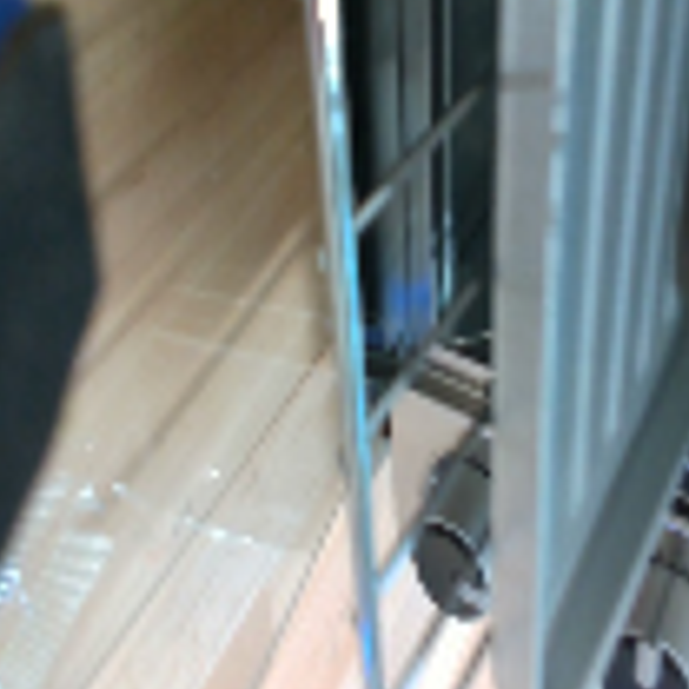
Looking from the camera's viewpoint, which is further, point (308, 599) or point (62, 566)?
point (308, 599)

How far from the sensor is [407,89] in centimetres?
24.2

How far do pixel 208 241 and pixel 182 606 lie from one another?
0.258 ft

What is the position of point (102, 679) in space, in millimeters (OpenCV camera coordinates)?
(-61, 63, 212)

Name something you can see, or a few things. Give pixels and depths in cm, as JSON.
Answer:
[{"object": "oven knob", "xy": [645, 679], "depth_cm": 24.6}]

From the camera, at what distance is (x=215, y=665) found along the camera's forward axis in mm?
254

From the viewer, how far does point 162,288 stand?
202mm

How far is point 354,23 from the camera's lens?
23.7cm

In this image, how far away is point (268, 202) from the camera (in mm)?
231

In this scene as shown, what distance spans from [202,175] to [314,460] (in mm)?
100

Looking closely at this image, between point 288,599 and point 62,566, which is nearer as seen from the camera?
point 62,566

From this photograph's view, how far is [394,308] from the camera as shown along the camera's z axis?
267 millimetres

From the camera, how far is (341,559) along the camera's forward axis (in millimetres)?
313

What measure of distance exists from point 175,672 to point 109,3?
0.139 metres

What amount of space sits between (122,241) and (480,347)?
0.127 m

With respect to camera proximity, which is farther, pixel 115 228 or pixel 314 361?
pixel 314 361

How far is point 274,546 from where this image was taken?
0.270m

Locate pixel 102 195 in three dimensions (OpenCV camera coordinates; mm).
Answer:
(-53, -25, 181)
